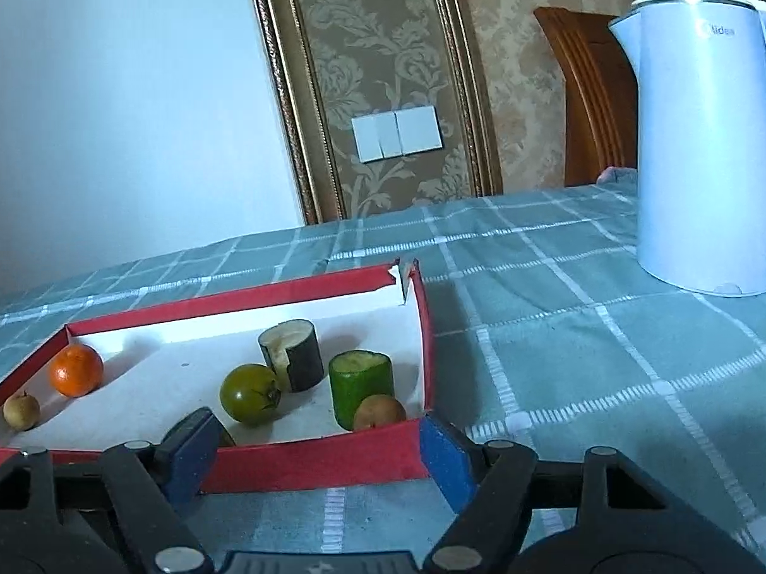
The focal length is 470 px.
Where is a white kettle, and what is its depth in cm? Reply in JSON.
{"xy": [708, 216], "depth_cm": 25.6}
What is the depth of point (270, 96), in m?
0.902
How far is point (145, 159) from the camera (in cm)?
91.8
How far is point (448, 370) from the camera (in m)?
0.278
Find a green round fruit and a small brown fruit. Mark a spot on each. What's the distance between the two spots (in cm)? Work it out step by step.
Green round fruit: pixel (248, 395), depth ≈ 25.6 cm
Small brown fruit: pixel (378, 410), depth ≈ 21.5 cm
Gap in the image plane ≈ 6.7 cm
Depth gap = 25.6 - 21.5 = 4.1 cm
Straight-line distance = sqrt(gap in the image plane^2 + depth gap^2) = sqrt(6.7^2 + 4.1^2) = 7.9 cm
